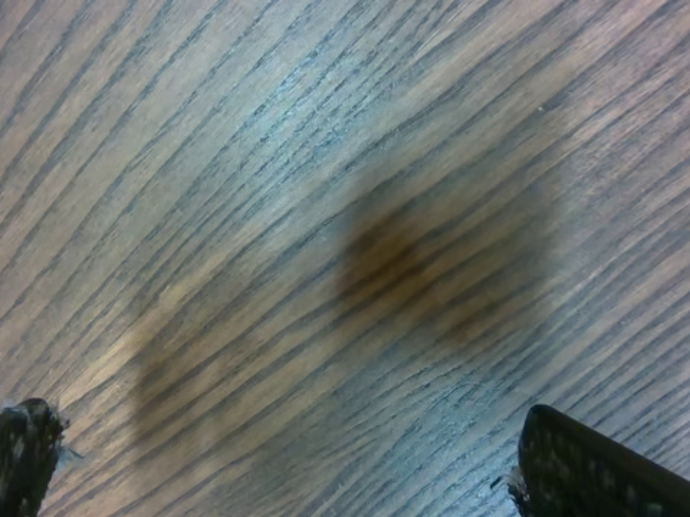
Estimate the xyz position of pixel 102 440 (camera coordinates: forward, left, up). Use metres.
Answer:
(0.138, 0.075, -0.057)

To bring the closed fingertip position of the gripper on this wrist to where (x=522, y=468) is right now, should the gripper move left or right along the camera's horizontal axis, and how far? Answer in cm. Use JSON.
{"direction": "right", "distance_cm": 4.7}

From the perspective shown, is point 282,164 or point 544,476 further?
point 282,164

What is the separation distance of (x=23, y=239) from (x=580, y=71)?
0.518 ft

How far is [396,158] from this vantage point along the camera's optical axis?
0.123 m

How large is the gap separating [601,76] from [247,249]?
3.86 inches

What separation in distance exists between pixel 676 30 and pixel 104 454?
0.629ft

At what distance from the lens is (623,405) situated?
0.426 feet

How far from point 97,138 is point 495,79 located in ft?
0.352

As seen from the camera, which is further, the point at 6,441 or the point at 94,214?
the point at 94,214

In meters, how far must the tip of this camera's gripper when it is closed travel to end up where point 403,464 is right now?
0.054

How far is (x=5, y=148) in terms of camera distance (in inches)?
4.95

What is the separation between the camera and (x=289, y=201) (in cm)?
12.5

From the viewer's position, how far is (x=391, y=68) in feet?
0.392

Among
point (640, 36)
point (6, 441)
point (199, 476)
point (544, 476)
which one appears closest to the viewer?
point (6, 441)

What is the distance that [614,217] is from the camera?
123 millimetres

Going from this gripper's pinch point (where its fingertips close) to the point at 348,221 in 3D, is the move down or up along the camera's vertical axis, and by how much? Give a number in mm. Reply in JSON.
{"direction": "up", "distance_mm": 44}

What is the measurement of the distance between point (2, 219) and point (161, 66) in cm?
6.7

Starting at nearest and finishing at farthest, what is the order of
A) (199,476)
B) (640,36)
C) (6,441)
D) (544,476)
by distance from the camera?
(6,441), (544,476), (640,36), (199,476)

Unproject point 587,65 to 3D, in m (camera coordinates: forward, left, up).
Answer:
(0.118, -0.058, 0.047)

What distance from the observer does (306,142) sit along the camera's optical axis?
12.3cm

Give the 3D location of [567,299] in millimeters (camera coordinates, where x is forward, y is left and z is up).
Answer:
(126, -57, -11)

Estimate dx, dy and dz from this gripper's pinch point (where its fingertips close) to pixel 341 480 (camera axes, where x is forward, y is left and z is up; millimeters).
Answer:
(42, -9, -30)

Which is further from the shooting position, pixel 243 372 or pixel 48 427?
pixel 243 372

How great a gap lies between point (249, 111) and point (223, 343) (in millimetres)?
65

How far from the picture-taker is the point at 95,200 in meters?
0.127

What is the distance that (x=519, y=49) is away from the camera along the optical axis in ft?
0.387
